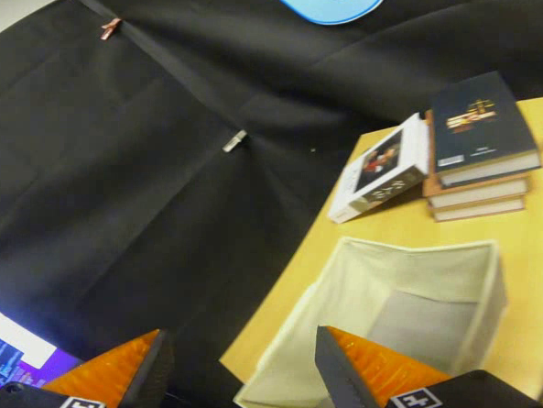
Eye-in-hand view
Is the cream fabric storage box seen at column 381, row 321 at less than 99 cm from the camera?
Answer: Yes
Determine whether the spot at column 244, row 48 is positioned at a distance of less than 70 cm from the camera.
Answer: No
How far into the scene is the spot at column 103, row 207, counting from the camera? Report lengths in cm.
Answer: 87.9 cm
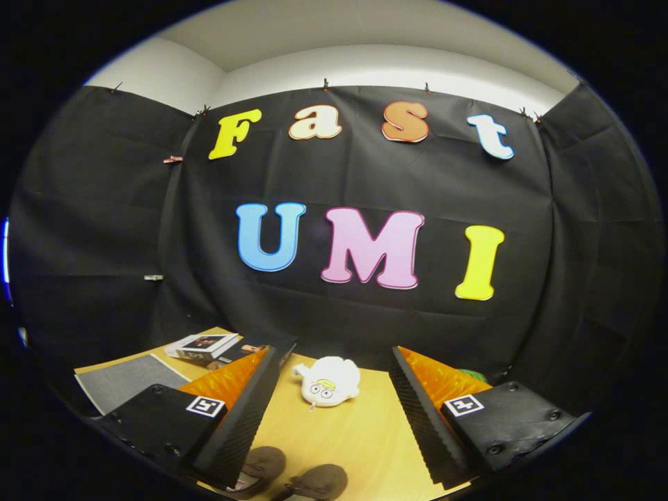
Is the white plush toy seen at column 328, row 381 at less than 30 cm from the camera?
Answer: No
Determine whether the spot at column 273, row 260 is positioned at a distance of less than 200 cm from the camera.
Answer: Yes
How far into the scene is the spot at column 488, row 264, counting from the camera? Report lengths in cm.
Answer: 72.9 cm
